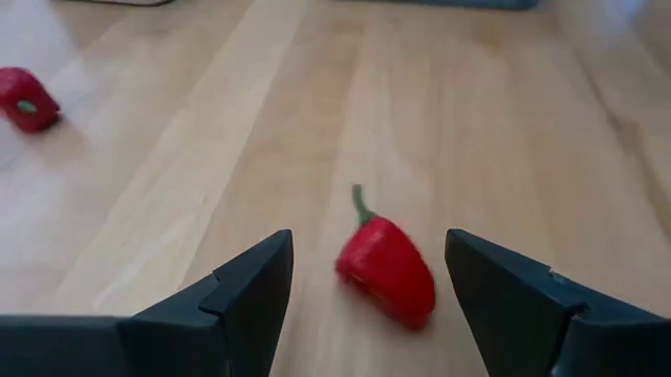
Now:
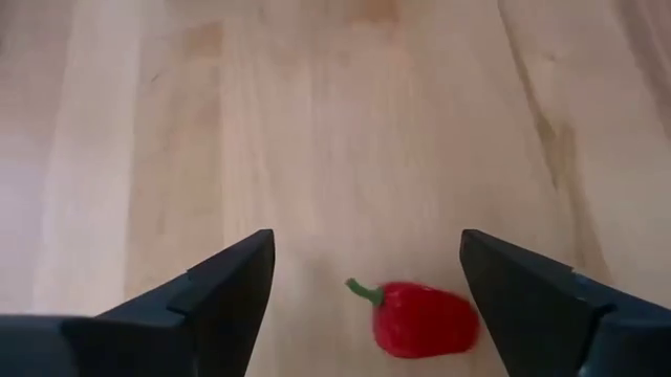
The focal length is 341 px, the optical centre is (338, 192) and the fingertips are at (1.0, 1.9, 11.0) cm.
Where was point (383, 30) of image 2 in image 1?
[487, 51]
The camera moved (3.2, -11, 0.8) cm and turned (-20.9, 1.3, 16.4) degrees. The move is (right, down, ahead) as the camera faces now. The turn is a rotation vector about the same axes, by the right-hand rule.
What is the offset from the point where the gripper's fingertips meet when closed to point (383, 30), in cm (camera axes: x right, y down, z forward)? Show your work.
Same point in image 1: (487, 51)
Lens distortion: small
With the camera's turn undone = (487, 51) rotated by (20.9, -1.3, -16.4) degrees = (441, -178)
Shift in y = -178 − 30 = -208 px
Pixels from centre = -178 − 192 = -370 px
Depth = (focal length × move down − pixels from centre × move ahead) ÷ shift = (341 × (-11) − (-370) × 0.8) ÷ (-208) = (-3751 − (-296)) ÷ (-208) = -3455 ÷ (-208) = 16.6 cm
Right of the camera = (x − centre x) × depth ÷ focal length = (383 − 338) × 16.6 ÷ 341 = 2.2 cm
Down from the camera = (y − centre y) × depth ÷ focal length = (30 − 192) × 16.6 ÷ 341 = -7.9 cm
From the fingertips = (right, down, depth) − fingertips = (2.2, -7.9, 16.6) − (1.0, 1.9, 11.0) = (1.2, -9.8, 5.6) cm
Would closing now pinch that exact spot? no
